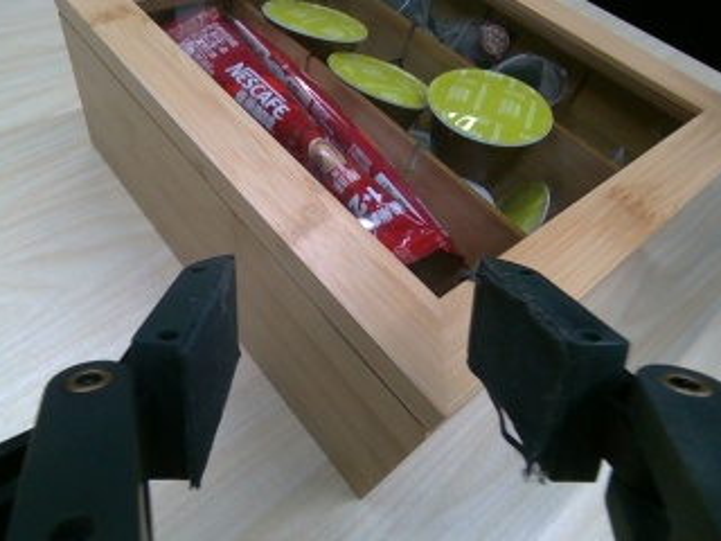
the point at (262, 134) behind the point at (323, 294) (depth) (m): 0.027
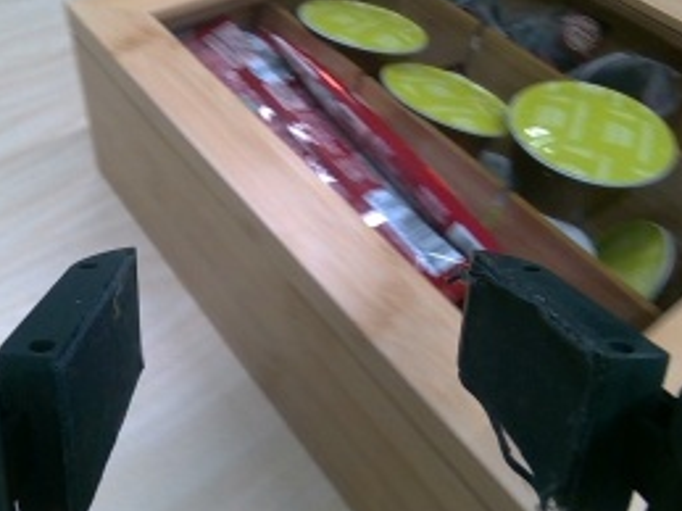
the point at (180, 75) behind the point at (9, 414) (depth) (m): 0.118
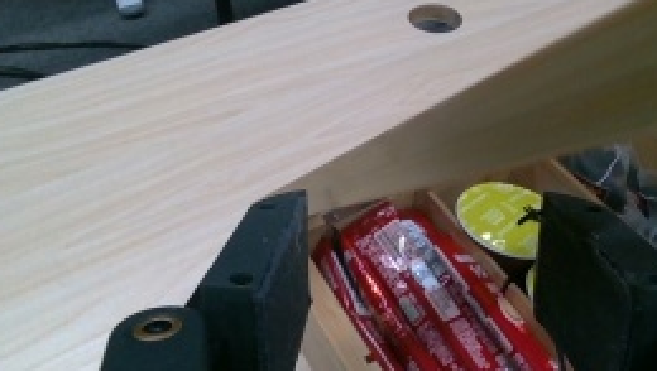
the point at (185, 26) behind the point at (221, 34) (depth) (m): 1.162
